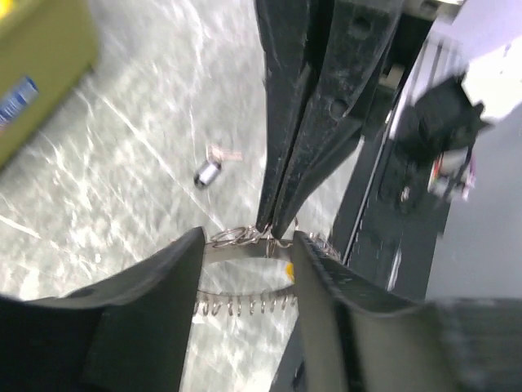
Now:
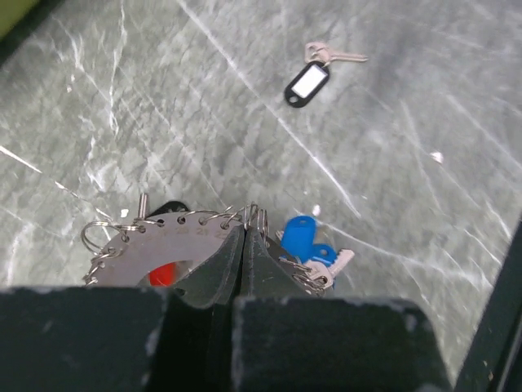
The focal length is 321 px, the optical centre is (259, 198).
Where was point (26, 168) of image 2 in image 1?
[29, 236]
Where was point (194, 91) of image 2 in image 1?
[139, 181]
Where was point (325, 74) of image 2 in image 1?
[218, 168]
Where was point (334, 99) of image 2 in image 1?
[224, 183]
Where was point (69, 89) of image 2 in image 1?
[56, 182]
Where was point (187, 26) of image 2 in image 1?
[133, 140]
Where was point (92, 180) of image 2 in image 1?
[75, 241]
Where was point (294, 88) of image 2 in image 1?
[200, 178]
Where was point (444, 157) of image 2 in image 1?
hidden
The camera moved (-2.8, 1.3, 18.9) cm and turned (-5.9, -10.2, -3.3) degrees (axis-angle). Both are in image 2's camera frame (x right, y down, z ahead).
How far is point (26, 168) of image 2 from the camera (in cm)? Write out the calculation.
Same point in image 1: (29, 236)
Lens distortion: small
With the camera's turn undone = (29, 236) rotated by (5.9, 10.2, 3.3) degrees = (107, 190)
Shift in x = 107 - 26 = 81 px
Pixels from centre = 107 - 259 = -152 px
Depth = (focal length * move right - pixels from centre * move ahead) / shift = (321 * (-2.8) - (-152) * 18.9) / 81 = (-898.8 - (-2872.8)) / 81 = 1974 / 81 = 24.4 cm
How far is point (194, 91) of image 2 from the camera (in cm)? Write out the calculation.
Same point in image 1: (139, 181)
Lens distortion: small
With the camera's turn undone = (139, 181) rotated by (5.9, 10.2, 3.3) degrees = (202, 144)
Shift in y = 144 - 91 = 53 px
Pixels from centre = 144 - 198 = -54 px
Depth = (focal length * move down - pixels from centre * move ahead) / shift = (321 * 1.3 - (-54) * 18.9) / 53 = (417.3 - (-1020.6)) / 53 = 1437.9 / 53 = 27.1 cm
